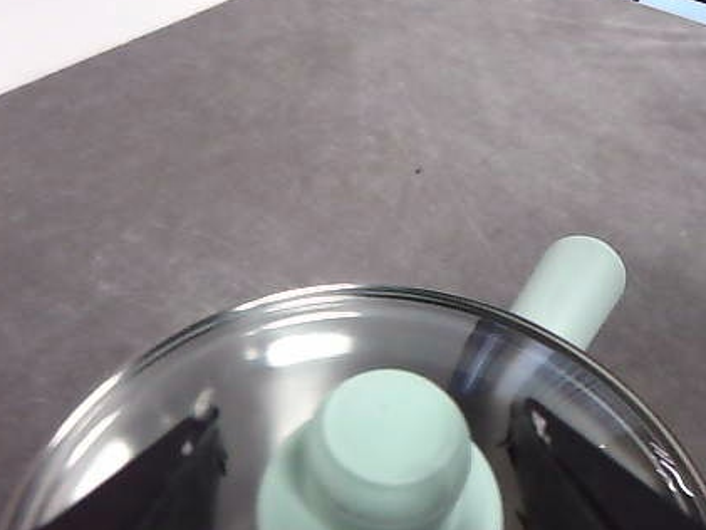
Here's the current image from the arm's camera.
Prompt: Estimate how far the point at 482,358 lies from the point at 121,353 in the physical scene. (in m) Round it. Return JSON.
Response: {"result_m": 0.24}

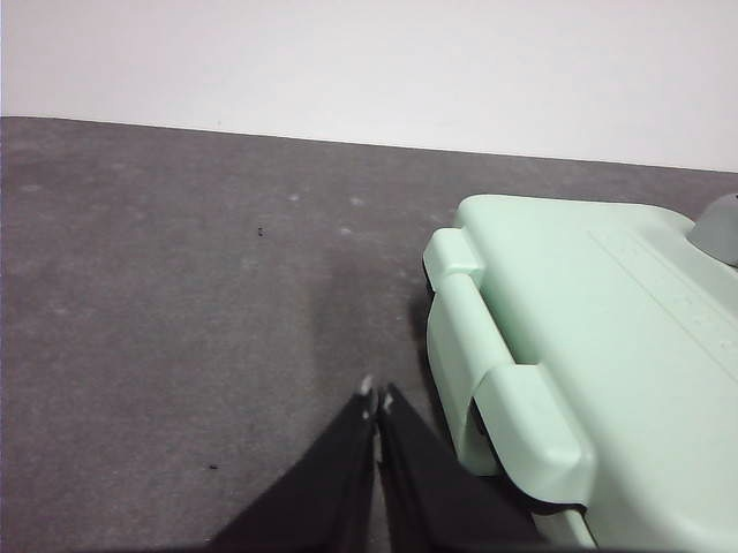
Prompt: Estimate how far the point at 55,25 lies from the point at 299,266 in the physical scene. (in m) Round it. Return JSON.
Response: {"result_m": 0.44}

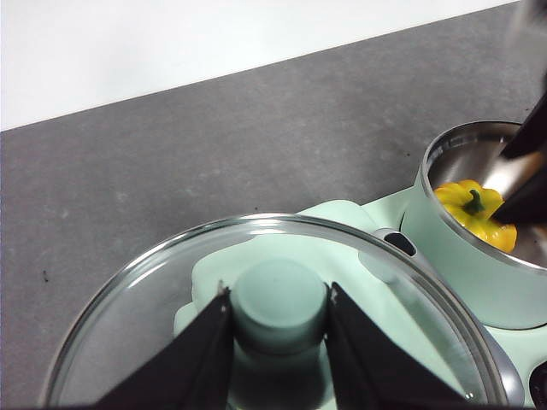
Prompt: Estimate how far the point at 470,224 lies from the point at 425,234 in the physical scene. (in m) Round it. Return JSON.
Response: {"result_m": 0.04}

